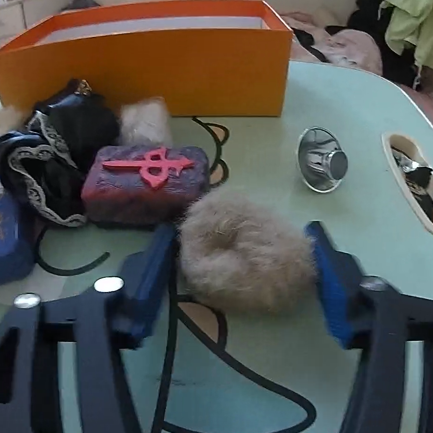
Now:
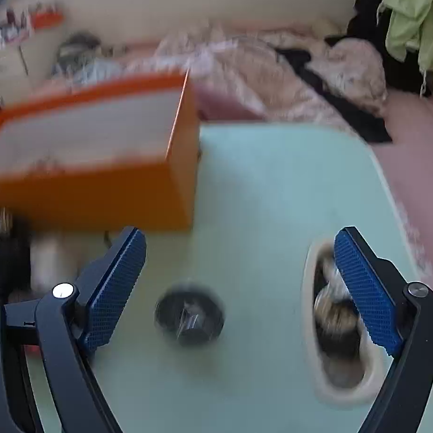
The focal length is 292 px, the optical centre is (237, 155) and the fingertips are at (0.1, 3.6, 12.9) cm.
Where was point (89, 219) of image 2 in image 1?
[177, 102]
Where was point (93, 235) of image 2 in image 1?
[180, 119]
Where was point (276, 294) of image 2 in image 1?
[366, 162]
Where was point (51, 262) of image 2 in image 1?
[157, 116]
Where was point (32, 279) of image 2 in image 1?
[124, 138]
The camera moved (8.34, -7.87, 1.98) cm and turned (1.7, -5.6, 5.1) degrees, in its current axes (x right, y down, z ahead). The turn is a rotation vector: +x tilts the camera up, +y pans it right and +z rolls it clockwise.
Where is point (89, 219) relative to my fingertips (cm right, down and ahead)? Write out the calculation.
Match in image 1: (177, 102)
Lens distortion: too large to triangulate
Estimated depth ~ 17.7 cm
Right of the camera ~ -10.0 cm
Down from the camera ~ 4.3 cm
Offset = (right, down, depth) - fingertips = (-10.0, 4.3, 17.7) - (0.1, 3.6, 12.9) = (-10.1, 0.7, 4.8) cm
Between the fingers? no
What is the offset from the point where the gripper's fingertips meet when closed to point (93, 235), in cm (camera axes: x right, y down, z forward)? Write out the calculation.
Match in image 1: (180, 119)
Lens distortion: too large to triangulate
Estimated depth ~ 19.1 cm
Right of the camera ~ -10.7 cm
Down from the camera ~ 5.9 cm
Offset = (right, down, depth) - fingertips = (-10.7, 5.9, 19.1) - (0.1, 3.6, 12.9) = (-10.8, 2.3, 6.2) cm
Between the fingers? no
